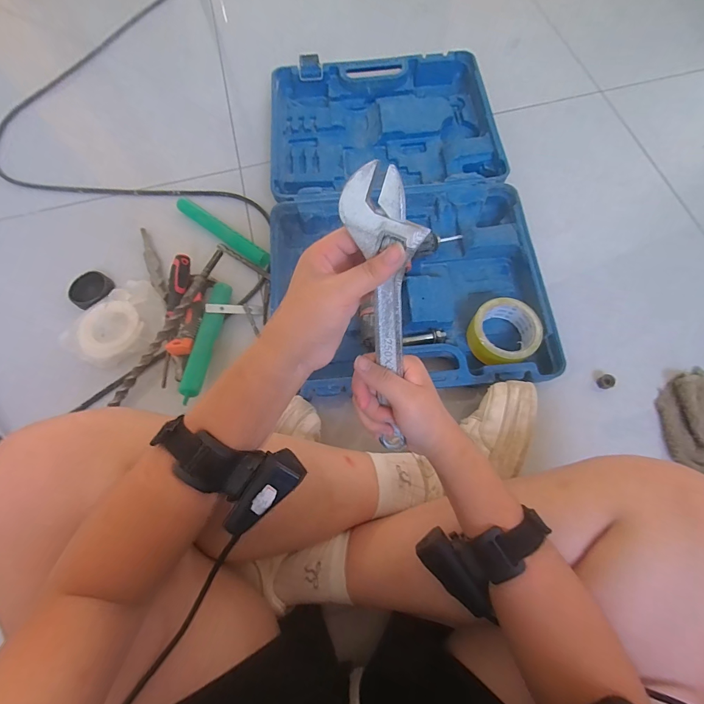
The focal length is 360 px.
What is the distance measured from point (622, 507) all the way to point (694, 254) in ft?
1.806

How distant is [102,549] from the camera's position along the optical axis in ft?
0.802

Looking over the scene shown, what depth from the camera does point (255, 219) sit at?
2.327 feet

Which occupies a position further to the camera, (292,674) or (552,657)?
(292,674)

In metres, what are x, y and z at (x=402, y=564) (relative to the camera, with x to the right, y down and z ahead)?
(0.052, 0.219, 0.369)

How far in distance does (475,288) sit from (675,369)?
1.076 ft

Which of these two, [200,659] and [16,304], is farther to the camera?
[16,304]

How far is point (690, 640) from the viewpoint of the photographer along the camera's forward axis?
0.272 m

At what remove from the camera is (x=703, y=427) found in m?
0.525

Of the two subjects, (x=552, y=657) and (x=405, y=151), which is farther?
(x=405, y=151)

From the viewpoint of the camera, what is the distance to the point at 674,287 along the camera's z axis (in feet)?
1.907

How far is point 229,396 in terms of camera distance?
0.258 meters

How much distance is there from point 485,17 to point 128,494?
1.274 metres

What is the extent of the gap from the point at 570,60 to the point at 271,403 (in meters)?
1.125

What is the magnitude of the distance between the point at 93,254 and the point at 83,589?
62.9cm

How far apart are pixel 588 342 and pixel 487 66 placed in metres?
0.703

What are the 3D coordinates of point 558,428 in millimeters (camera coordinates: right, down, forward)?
(316, 117, 552)

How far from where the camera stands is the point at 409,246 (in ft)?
0.831

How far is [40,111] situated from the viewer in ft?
2.823

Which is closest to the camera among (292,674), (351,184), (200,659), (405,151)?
(351,184)

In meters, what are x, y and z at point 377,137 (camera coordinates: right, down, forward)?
(0.053, -0.451, 0.758)

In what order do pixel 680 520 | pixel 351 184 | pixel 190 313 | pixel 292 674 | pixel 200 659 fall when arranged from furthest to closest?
1. pixel 190 313
2. pixel 292 674
3. pixel 200 659
4. pixel 680 520
5. pixel 351 184

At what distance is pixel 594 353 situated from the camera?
58.3 cm
